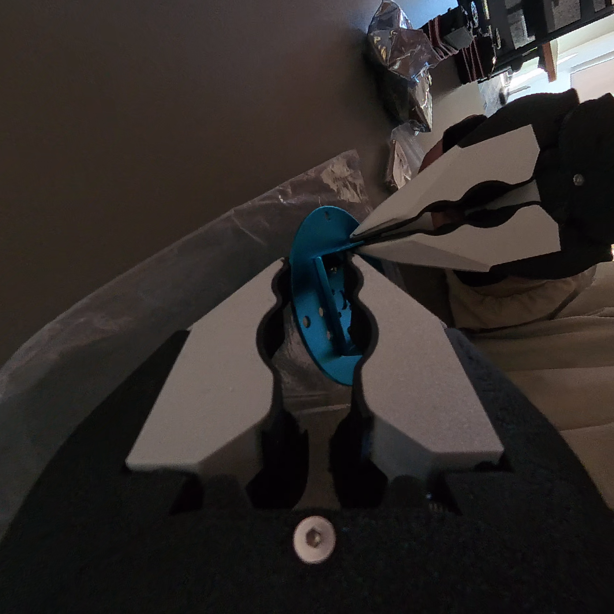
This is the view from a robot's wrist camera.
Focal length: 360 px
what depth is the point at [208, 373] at 8.3 cm, roughly.
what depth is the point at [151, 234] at 12.9 cm, roughly.
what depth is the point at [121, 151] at 12.2 cm, roughly.
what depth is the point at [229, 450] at 6.7 cm, roughly.
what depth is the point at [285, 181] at 18.2 cm, roughly.
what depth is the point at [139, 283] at 12.4 cm, roughly.
